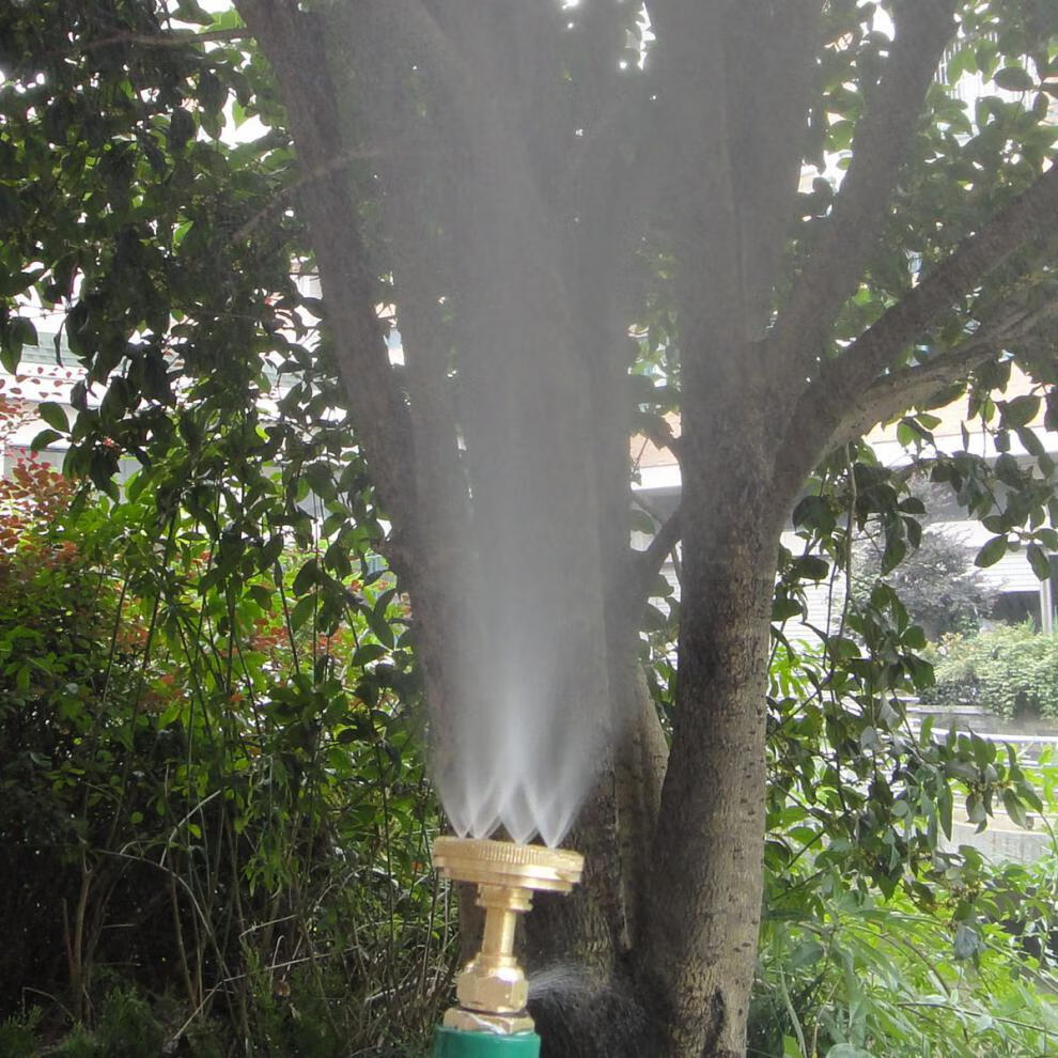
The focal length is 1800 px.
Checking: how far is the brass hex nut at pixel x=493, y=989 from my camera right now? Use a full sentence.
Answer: The estimated depth of the brass hex nut at pixel x=493, y=989 from the camera is 66.0 cm.
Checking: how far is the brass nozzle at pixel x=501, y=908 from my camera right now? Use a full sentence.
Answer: The estimated depth of the brass nozzle at pixel x=501, y=908 from the camera is 65.9 cm.
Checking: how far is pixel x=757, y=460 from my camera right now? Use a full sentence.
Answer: The estimated depth of pixel x=757, y=460 from the camera is 87.0 cm.
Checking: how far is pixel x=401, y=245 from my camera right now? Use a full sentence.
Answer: The estimated depth of pixel x=401, y=245 from the camera is 83.5 cm.
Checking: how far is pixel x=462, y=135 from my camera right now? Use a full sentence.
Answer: The estimated depth of pixel x=462, y=135 from the camera is 81.9 cm.
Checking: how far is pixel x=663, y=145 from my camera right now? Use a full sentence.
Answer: The estimated depth of pixel x=663, y=145 from the camera is 91.1 cm.
